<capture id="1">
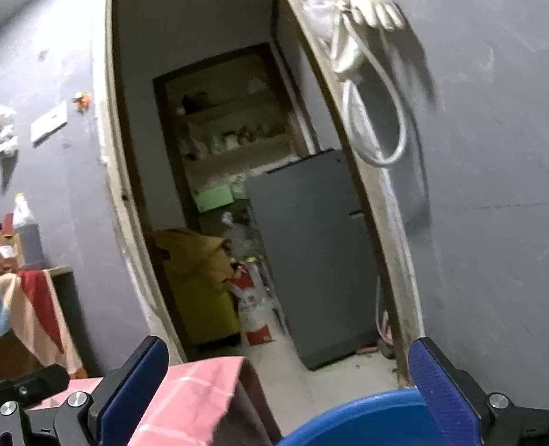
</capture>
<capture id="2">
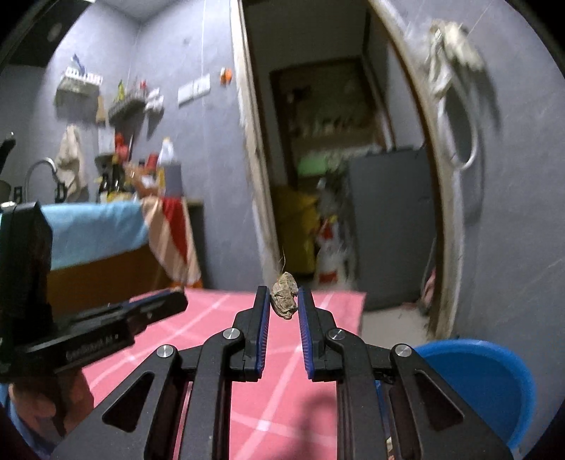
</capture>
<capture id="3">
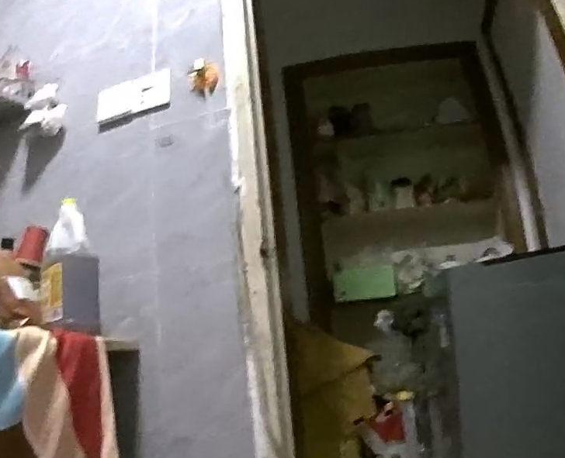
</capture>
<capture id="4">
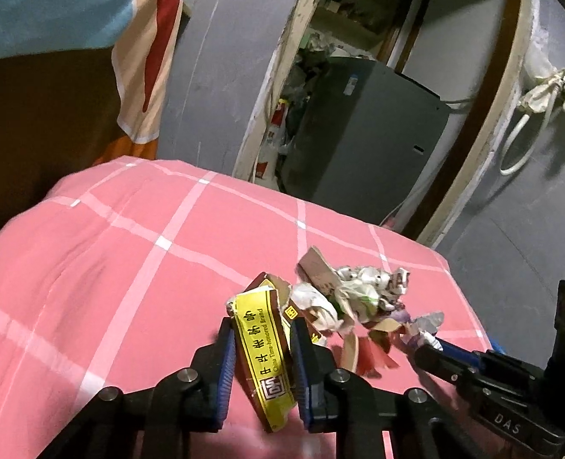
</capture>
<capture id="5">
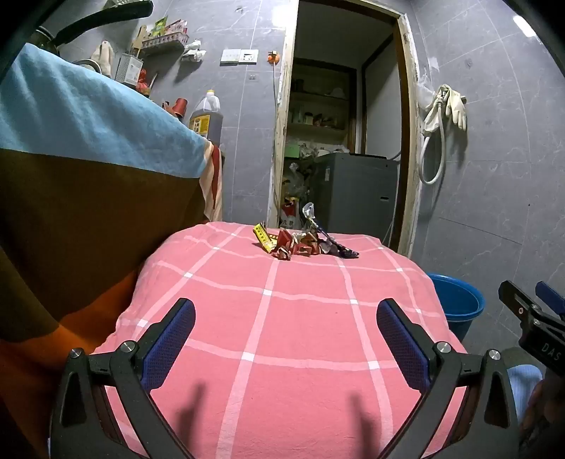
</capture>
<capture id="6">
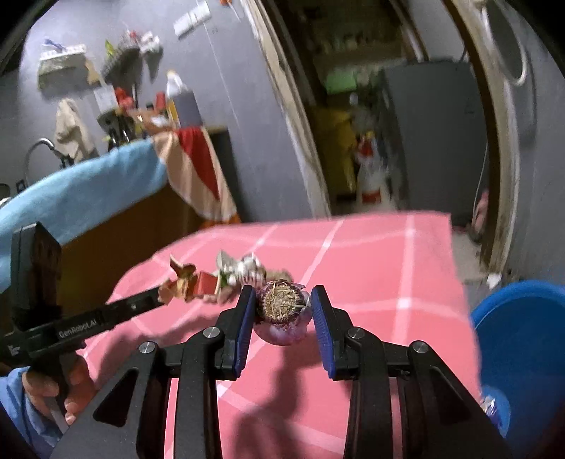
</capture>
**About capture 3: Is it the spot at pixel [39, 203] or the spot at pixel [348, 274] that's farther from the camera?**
spot at pixel [348, 274]

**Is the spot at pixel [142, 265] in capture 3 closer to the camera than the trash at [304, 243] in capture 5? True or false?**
false

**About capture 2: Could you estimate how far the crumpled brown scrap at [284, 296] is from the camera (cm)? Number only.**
12.1

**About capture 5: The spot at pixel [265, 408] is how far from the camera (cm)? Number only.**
10.9

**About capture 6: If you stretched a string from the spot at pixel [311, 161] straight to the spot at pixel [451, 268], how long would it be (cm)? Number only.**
55.5

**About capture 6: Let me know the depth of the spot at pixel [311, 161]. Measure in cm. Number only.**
64.7

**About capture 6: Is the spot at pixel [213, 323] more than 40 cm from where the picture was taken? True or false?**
false

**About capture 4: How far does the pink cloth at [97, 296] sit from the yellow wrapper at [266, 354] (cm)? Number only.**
8.9

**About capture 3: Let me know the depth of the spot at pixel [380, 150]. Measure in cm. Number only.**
214.6

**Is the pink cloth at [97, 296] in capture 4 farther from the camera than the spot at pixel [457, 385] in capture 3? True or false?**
false

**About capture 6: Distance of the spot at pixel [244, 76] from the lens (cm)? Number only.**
54.3

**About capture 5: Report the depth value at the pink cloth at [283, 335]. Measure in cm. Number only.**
18.4

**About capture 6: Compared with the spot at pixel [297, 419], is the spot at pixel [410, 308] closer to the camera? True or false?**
false

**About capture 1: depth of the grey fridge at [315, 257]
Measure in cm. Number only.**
110.2

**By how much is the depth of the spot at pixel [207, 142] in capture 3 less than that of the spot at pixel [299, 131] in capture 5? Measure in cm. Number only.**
113.0

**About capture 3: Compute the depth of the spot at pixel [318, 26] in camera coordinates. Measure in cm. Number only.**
210.2

